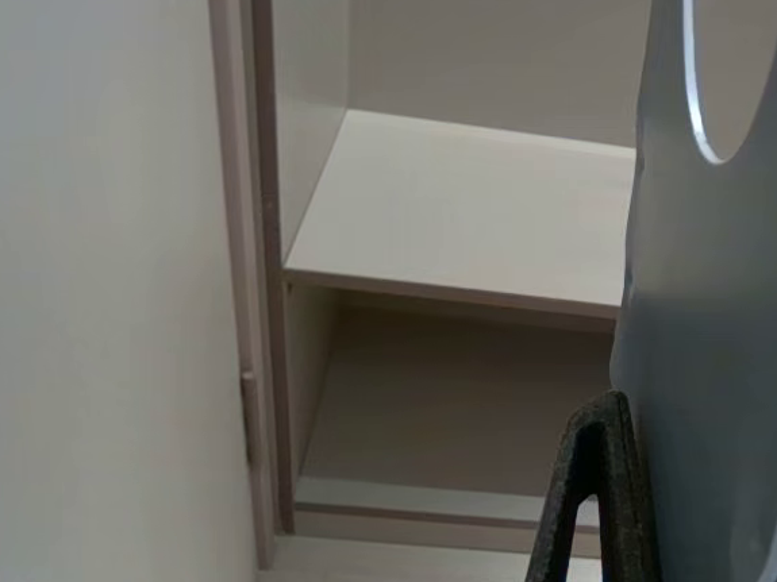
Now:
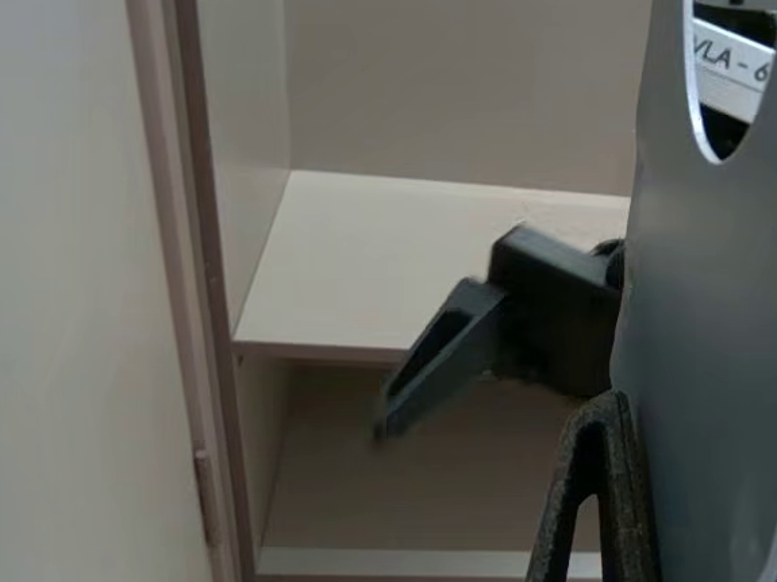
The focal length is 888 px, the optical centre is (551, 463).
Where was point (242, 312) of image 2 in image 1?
[294, 241]
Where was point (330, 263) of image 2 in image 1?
[381, 201]
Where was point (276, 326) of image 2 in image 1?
[324, 259]
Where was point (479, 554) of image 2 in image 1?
[505, 497]
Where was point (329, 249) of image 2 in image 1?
[380, 187]
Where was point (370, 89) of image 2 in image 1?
[430, 31]
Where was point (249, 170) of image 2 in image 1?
[309, 107]
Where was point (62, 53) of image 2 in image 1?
out of view
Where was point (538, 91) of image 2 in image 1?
[596, 41]
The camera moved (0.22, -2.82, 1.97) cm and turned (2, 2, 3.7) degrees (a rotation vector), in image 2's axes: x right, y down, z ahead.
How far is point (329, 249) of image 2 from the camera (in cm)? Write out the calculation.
Same point in image 1: (380, 187)
Lens distortion: small
With the camera's turn undone = (380, 187) rotated by (-2, -2, -3.7) degrees = (333, 231)
Shift in y = 231 - 249 = -18 px
Pixels from centre = 231 - 463 = -232 px
Depth = (focal length * move down - pixels from centre * move ahead) / shift = (888 * (-2.82) - (-232) * 1.97) / (-18) = (-2504.16 - (-457.04)) / (-18) = -2047.12 / (-18) = 113.7 cm
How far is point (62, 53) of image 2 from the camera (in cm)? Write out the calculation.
Same point in image 1: out of view, so can't triangulate
Depth by eye ~ 54.9 cm
